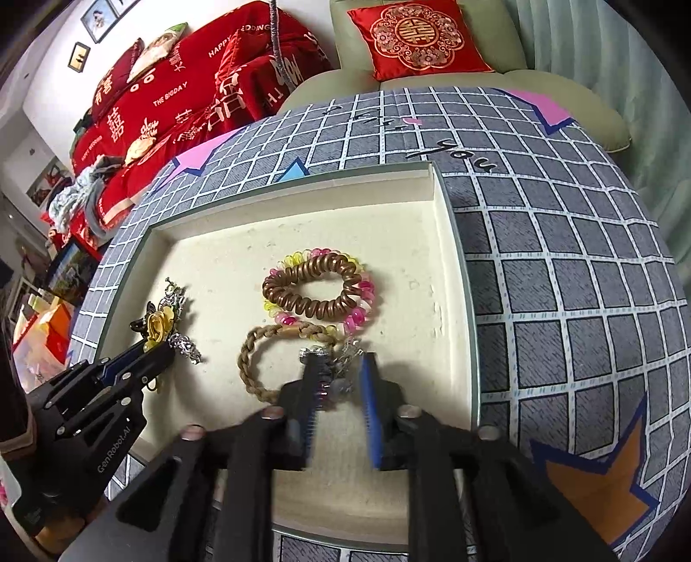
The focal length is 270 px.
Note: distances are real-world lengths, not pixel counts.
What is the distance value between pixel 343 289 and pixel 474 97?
0.353 meters

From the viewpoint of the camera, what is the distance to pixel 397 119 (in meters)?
0.258

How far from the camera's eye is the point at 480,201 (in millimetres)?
171

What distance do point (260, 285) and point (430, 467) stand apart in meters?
0.159

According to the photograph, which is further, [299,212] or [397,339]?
[299,212]

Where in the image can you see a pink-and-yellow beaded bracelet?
(362, 311)

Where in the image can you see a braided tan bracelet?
[255, 363]

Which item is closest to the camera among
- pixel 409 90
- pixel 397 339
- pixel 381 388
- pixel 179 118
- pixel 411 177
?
pixel 381 388

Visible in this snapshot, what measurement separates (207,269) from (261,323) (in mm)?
86

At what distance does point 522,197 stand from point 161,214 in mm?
440

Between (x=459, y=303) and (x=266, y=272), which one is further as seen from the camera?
(x=266, y=272)

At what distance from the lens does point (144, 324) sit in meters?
0.180

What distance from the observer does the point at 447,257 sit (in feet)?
0.468

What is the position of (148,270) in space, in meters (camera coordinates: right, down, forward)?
(-0.204, -0.027, 0.233)

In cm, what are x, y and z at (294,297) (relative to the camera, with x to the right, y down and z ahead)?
(-2.6, 0.1, 15.4)

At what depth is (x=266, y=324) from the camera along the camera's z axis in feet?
0.544

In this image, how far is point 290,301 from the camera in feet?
0.502

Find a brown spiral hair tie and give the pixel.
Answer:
(315,285)

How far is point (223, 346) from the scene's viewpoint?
0.167 meters

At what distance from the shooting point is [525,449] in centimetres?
9.2
